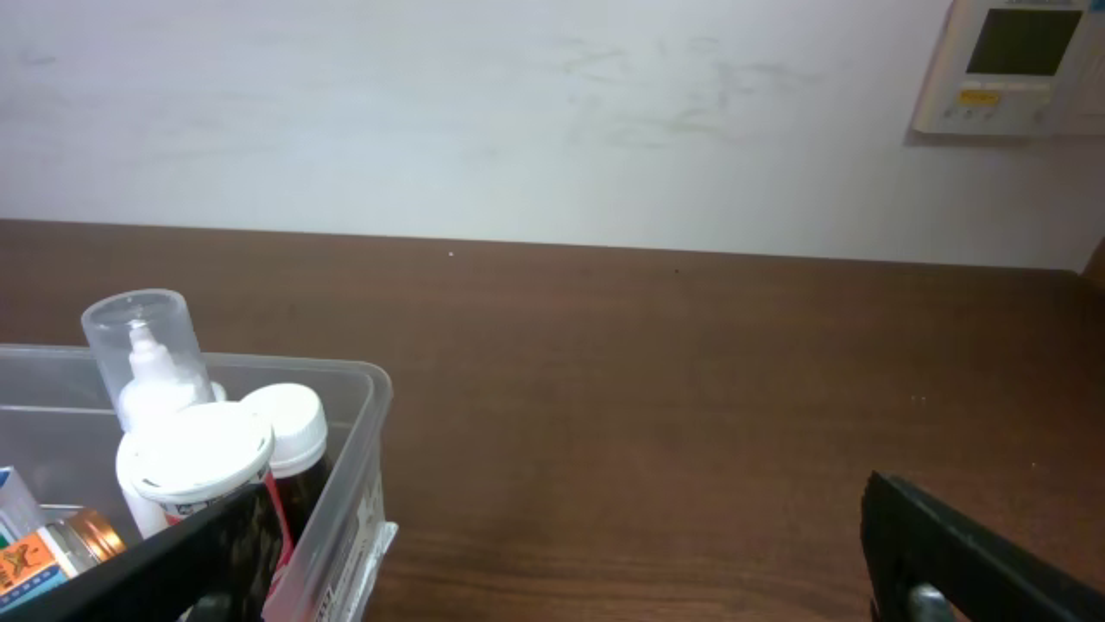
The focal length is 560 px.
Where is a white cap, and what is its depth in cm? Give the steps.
Position in the image: (285, 403)
Edges: (274, 386), (309, 466)
Span in pixels = √((309 − 274)² + (466 − 386)²) = 87 px
Physical span ≈ 3.2 cm
Distance = focal length × physical span / span in pixels = 560 × 3.2 / 87 = 20.6 cm
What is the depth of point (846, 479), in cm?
33.4
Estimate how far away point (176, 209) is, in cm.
62.8
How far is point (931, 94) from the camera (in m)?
0.538
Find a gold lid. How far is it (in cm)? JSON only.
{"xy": [90, 526], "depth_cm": 23.9}
